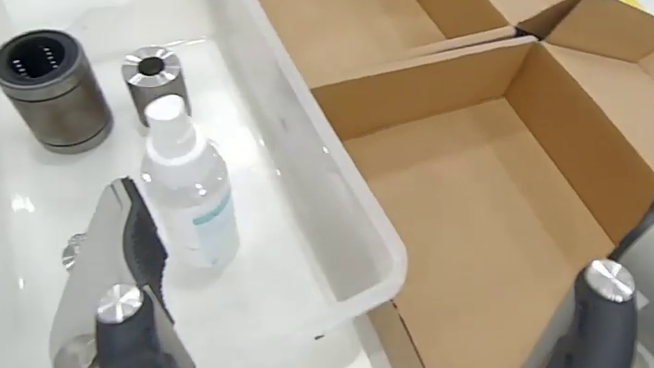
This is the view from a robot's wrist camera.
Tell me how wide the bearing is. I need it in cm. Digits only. 5.1
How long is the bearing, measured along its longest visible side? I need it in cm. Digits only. 8.4
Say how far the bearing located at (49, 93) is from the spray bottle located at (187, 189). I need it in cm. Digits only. 13.3
